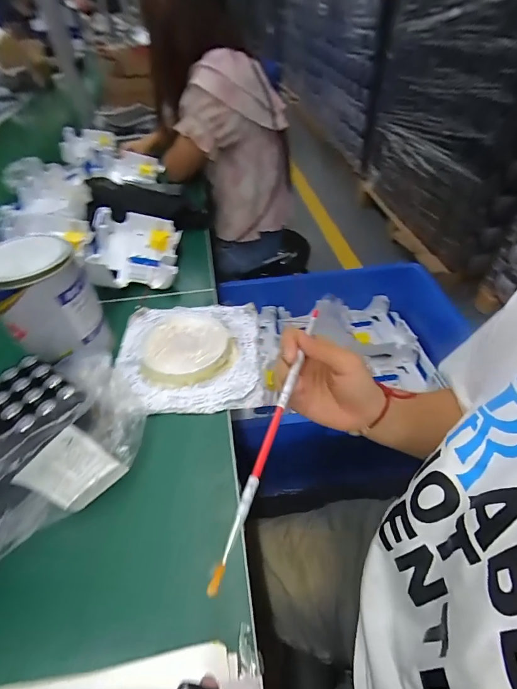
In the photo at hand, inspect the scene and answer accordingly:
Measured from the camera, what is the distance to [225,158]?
85.0 cm

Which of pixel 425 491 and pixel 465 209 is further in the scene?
pixel 465 209

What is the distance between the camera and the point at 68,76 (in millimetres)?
1240

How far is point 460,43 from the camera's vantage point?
1423 millimetres

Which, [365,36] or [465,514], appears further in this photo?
[365,36]

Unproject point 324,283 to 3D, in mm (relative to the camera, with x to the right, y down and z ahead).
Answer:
(163, -151, 885)

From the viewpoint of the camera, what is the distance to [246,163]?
0.88 meters

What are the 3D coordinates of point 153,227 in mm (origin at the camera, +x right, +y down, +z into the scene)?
(-202, -226, 692)

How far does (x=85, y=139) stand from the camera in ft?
3.63

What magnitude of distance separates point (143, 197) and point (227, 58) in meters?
0.33

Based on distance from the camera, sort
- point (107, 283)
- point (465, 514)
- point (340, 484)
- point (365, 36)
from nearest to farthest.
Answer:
point (465, 514) < point (107, 283) < point (340, 484) < point (365, 36)

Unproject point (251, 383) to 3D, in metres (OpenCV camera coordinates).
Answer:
(-0.009, 0.049, 0.451)

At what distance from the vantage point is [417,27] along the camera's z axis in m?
1.61

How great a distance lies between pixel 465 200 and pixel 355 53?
149.3cm

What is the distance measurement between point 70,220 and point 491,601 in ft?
2.63

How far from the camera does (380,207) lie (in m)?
2.21

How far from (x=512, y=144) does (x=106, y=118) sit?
4.705 feet

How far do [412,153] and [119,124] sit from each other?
4.055ft

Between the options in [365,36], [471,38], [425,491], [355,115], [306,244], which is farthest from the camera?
[355,115]

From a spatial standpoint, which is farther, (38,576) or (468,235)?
(468,235)

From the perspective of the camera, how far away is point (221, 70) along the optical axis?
29.38 inches

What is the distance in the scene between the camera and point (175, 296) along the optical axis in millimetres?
596

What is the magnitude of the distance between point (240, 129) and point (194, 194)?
17.6cm
